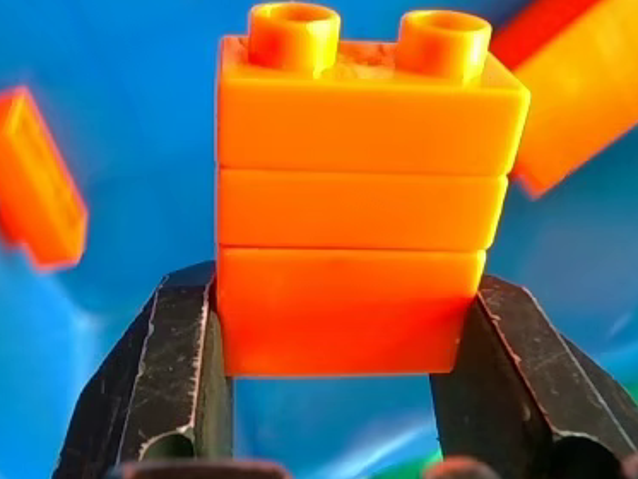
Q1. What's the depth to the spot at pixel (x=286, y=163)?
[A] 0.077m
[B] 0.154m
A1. [A] 0.077m

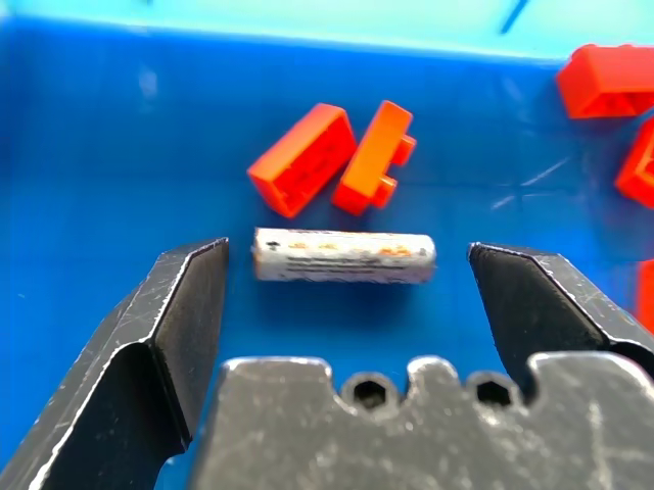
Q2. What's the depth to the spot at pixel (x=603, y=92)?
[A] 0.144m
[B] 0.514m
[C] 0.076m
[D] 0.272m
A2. [A] 0.144m

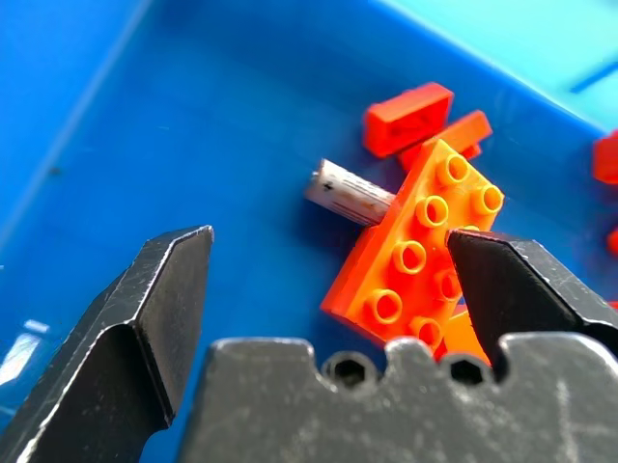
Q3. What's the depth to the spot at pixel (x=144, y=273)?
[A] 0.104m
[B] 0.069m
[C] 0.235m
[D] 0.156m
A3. [B] 0.069m

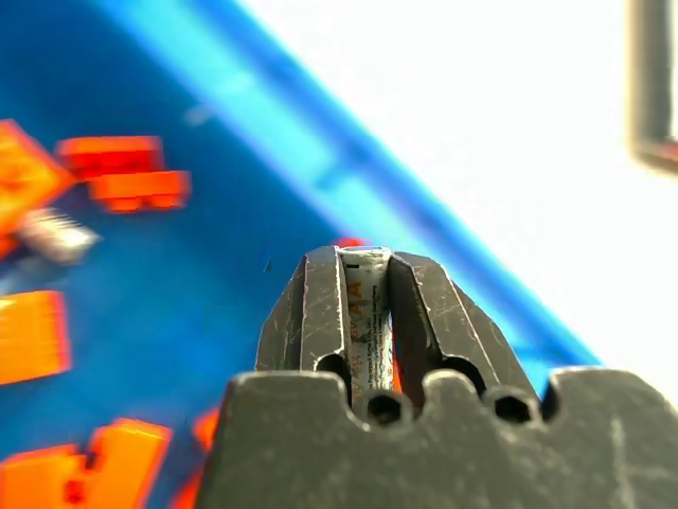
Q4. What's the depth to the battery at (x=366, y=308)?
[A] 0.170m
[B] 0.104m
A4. [B] 0.104m

